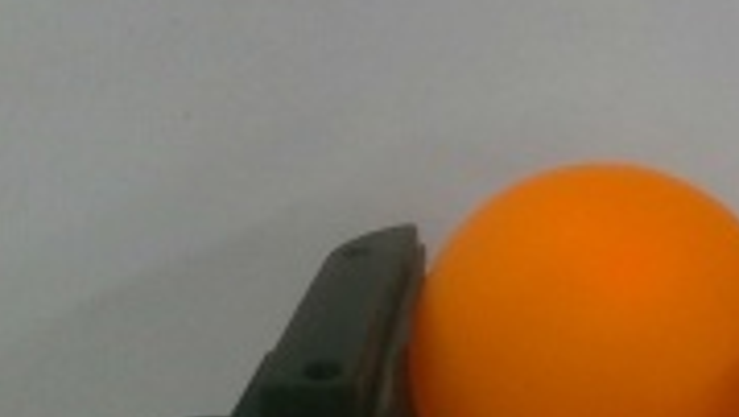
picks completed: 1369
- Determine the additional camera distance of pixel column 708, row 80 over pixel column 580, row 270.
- About 8.7 centimeters.
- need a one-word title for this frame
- Sphere
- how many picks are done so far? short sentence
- 1369 picks have been completed.
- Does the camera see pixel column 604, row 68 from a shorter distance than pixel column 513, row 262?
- No.
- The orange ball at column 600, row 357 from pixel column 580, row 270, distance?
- 0.7 centimeters
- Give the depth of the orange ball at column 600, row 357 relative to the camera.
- It's about 6.7 centimeters away.
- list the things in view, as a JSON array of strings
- ["orange ball", "dark gripper finger", "plain grey surface"]
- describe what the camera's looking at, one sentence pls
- A smooth, round orange object sits next to a dark gripper finger, against a plain light grey surface.
